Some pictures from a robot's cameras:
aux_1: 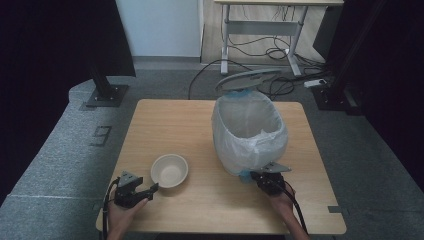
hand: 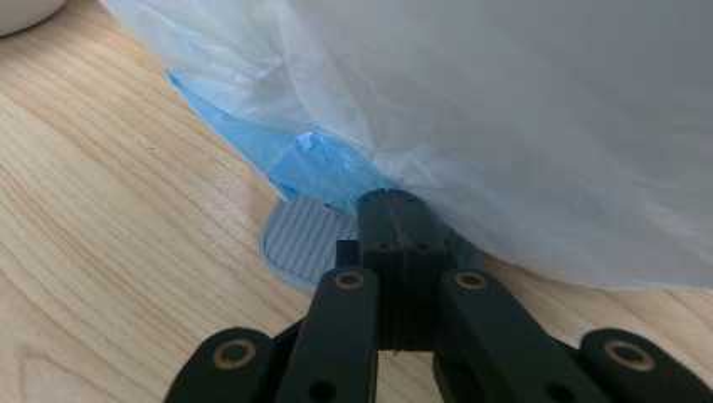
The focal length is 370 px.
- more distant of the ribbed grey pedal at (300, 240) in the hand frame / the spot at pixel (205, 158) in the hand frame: the spot at pixel (205, 158) in the hand frame
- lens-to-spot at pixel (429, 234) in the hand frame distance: 3.2 inches
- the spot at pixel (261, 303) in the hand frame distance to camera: 4.6 inches
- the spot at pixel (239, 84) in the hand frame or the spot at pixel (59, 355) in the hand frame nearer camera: the spot at pixel (239, 84) in the hand frame
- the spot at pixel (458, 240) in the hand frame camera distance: 3.9 inches
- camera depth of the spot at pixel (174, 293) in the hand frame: 4.8 inches
